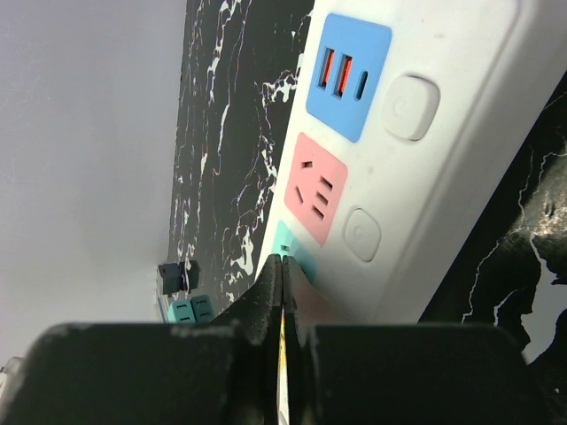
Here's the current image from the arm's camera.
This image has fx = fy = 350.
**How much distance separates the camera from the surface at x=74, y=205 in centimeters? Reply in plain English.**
Its depth is about 51.1 centimeters.

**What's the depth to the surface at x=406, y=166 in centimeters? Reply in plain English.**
The depth is 9.4 centimeters.

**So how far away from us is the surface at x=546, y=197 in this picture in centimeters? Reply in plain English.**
Maybe 9.2 centimeters.

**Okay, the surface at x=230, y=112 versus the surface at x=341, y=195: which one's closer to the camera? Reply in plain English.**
The closer one is the surface at x=341, y=195.

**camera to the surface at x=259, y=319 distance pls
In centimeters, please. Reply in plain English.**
Roughly 8.5 centimeters.

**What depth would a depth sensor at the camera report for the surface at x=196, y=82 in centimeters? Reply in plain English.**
The surface at x=196, y=82 sits about 35.0 centimeters away.

